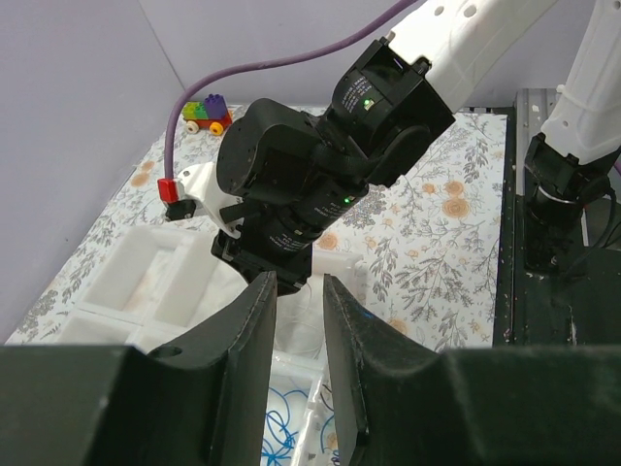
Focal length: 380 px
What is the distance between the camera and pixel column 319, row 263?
538 mm.

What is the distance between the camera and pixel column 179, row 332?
460 mm.

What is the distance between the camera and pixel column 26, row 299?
639 mm.

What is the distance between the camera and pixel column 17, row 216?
615 mm.

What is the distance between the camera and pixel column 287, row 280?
373 mm.

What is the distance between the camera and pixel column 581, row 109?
376 mm.

